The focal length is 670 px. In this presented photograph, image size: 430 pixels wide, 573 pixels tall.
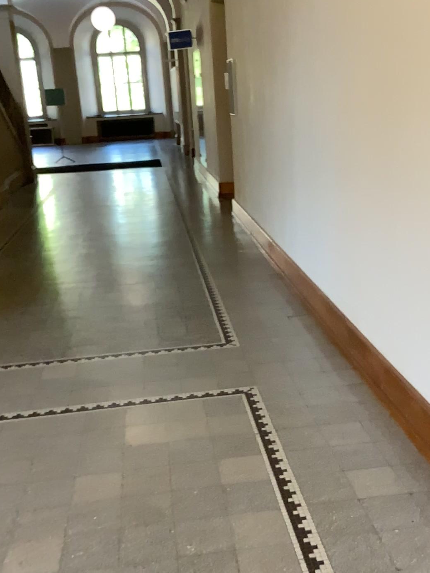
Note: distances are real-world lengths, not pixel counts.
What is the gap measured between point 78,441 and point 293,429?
100 centimetres

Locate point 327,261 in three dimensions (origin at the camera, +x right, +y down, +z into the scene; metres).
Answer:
(0.72, -0.16, 4.29)

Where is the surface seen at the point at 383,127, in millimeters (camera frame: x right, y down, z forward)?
(775, -729, 3081)

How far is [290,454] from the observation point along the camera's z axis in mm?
2867

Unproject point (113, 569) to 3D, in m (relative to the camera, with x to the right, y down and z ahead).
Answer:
(-0.34, 0.95, 2.23)

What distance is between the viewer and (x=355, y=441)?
294 cm

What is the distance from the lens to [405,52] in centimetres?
275

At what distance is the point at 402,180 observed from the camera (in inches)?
114

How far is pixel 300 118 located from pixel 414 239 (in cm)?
207

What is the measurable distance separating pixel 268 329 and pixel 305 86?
1.61 metres

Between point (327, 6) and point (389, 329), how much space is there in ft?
6.18

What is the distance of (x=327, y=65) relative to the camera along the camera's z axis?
12.8ft

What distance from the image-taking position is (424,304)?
2785 mm

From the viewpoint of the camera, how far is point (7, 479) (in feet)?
9.26

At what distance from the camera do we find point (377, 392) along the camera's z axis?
10.9 feet

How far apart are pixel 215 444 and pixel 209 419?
9.8 inches

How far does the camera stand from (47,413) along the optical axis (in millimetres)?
3416
